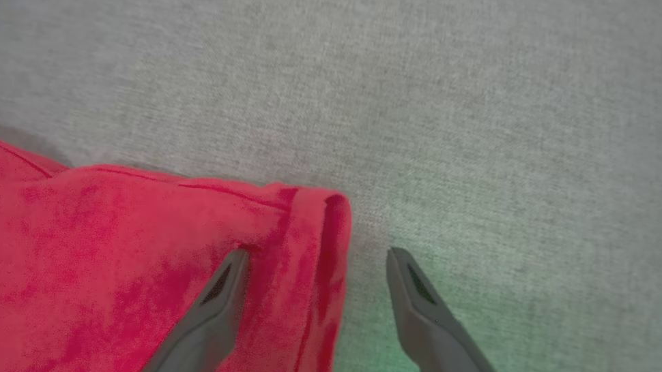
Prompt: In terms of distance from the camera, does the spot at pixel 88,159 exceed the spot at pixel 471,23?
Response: no

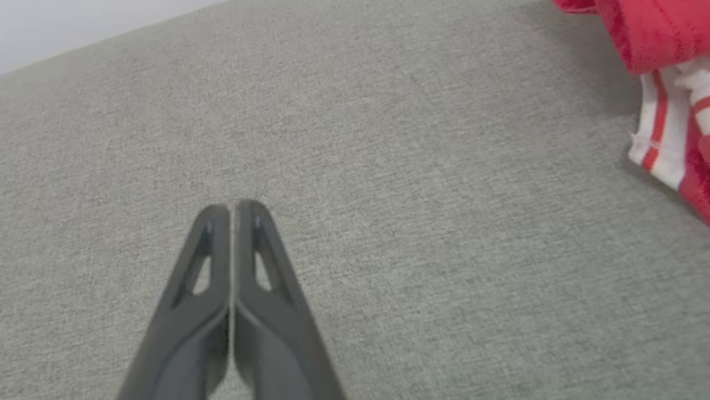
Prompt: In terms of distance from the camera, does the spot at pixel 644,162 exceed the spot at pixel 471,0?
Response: no

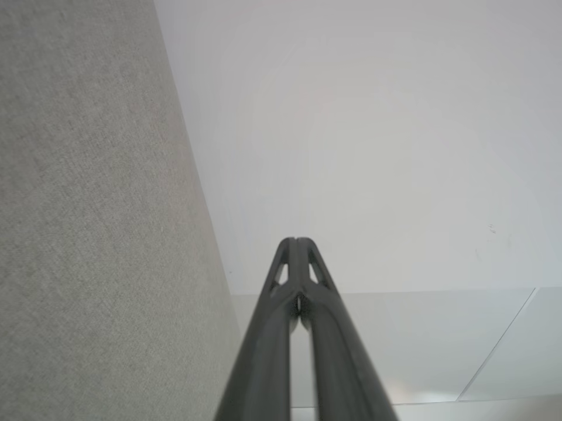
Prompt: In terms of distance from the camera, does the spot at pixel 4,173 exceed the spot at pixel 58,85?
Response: no

